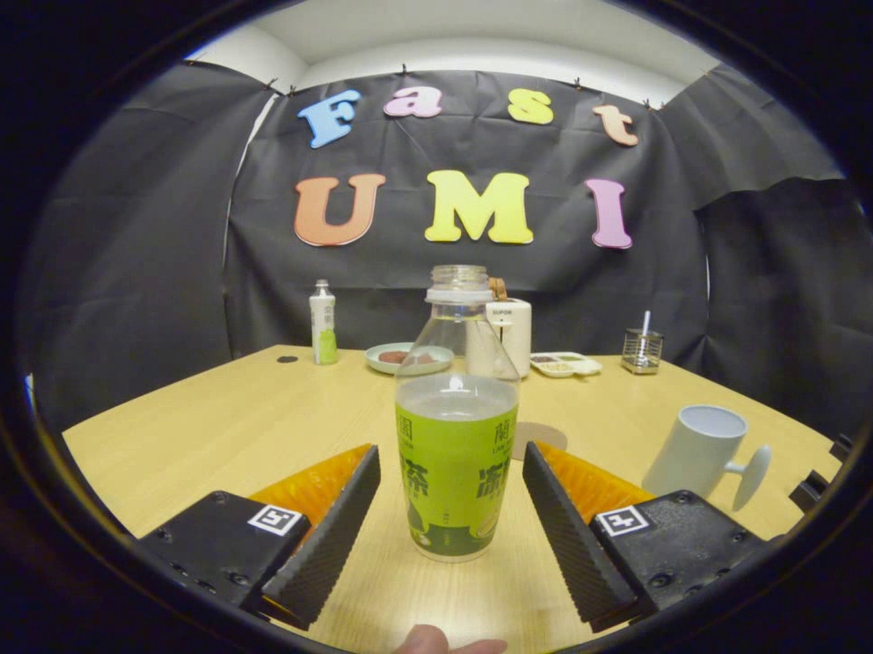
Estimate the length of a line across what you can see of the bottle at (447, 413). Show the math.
True span ≈ 4.7 cm
Opposite edges: (396, 413), (516, 413)
Apparent span = 516 - 396 = 120 px
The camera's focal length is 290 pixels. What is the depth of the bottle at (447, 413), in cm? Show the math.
Distance = focal length × true span / apparent span = 290 × 4.7 / 120 = 11.4 cm
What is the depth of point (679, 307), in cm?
83.0
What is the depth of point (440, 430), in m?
0.10
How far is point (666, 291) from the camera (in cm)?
82.9
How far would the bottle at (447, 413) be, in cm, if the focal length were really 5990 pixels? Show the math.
Distance = focal length × true span / apparent span = 5990 × 4.7 / 120 = 234.6 cm
